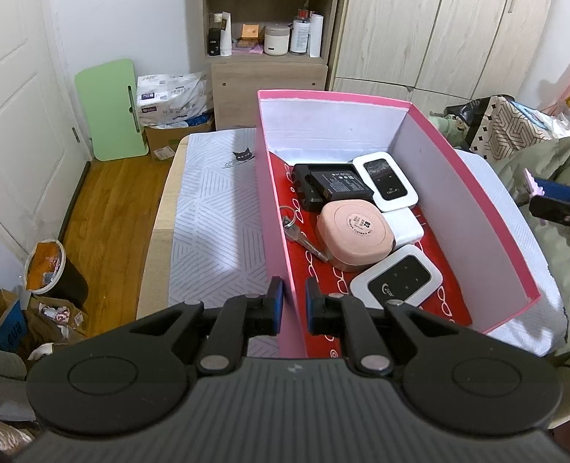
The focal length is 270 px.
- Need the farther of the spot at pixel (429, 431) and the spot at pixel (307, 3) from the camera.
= spot at pixel (307, 3)
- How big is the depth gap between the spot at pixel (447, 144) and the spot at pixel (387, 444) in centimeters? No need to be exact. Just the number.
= 23
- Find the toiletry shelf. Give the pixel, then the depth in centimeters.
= (269, 69), 90 centimeters
